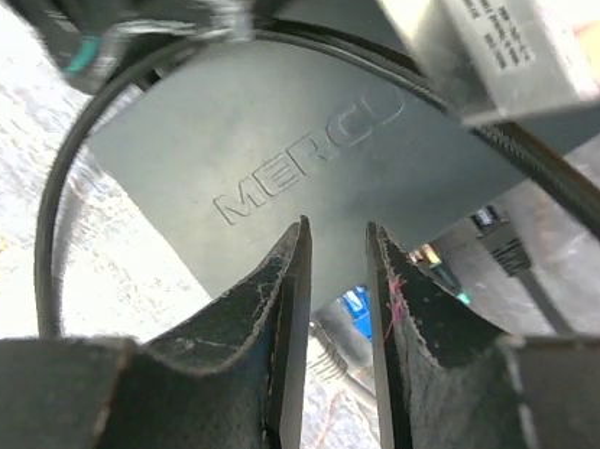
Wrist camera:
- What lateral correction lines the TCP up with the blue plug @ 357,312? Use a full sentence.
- In the left-right direction, the blue plug @ 357,312 is displaced from the claw by 0.7 cm to the right.
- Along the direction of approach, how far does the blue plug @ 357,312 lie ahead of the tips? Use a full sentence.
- The forward offset of the blue plug @ 357,312 from the gripper's fingertips along the gripper's pointing direction is 1.8 cm.
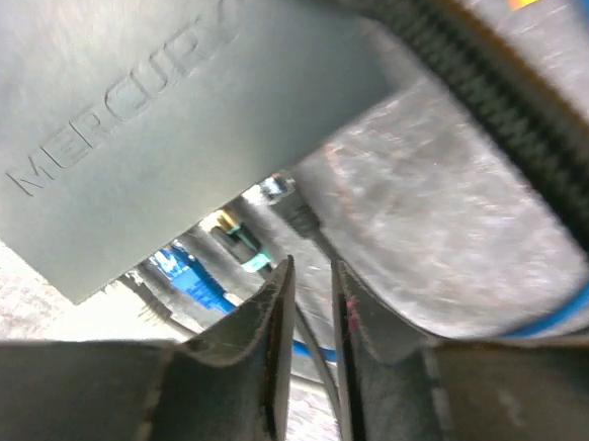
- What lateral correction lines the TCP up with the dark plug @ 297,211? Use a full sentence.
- In the left-right direction, the dark plug @ 297,211 is displaced from the claw by 0.7 cm to the left.
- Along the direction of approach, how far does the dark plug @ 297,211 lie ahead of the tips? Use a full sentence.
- The forward offset of the dark plug @ 297,211 from the gripper's fingertips along the gripper's pointing direction is 2.7 cm.
